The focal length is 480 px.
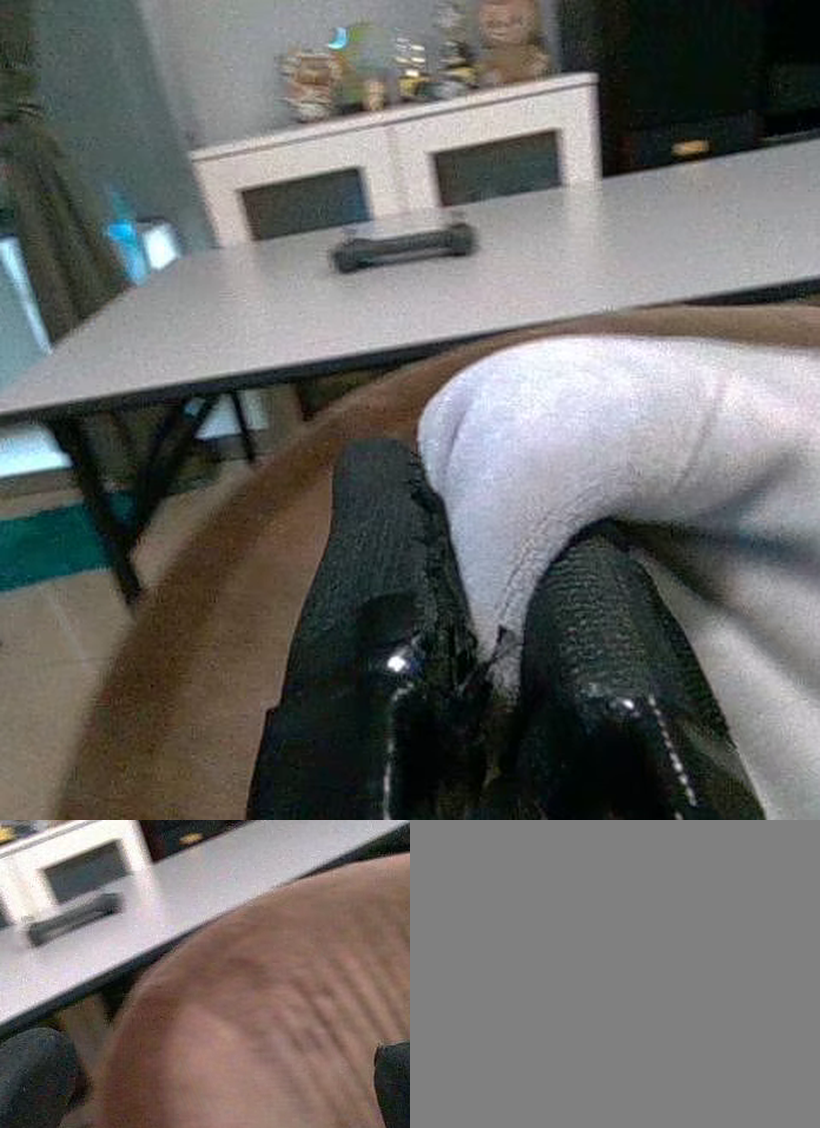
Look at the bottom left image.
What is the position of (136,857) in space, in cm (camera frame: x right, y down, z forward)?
(-18.6, -31.4, 133.0)

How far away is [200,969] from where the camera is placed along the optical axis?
1.914 feet

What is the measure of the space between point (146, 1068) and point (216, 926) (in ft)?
0.832

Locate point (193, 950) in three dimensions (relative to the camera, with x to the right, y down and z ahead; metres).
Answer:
(-0.014, -0.029, 0.617)

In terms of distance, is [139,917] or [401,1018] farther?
[139,917]

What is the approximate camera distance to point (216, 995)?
22.00 inches

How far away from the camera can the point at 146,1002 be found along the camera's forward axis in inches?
21.80

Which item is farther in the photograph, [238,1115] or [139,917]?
[139,917]

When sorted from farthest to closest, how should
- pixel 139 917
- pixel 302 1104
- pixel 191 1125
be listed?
1. pixel 139 917
2. pixel 302 1104
3. pixel 191 1125

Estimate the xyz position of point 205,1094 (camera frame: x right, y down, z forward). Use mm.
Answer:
(1, 115, 450)

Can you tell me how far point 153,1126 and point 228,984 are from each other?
0.699 ft

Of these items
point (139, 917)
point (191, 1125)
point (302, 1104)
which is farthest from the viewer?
point (139, 917)

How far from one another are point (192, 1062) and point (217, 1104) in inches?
1.98

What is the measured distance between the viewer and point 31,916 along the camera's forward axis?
47.00 inches

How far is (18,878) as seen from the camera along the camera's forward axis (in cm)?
117.4

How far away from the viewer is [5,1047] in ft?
0.277

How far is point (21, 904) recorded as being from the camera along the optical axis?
1191mm

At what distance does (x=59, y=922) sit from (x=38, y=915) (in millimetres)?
305

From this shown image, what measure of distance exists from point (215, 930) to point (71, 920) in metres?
0.377

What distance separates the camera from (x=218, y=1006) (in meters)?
0.551

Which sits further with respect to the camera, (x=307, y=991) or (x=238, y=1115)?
(x=307, y=991)

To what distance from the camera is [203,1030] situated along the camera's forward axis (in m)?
0.518
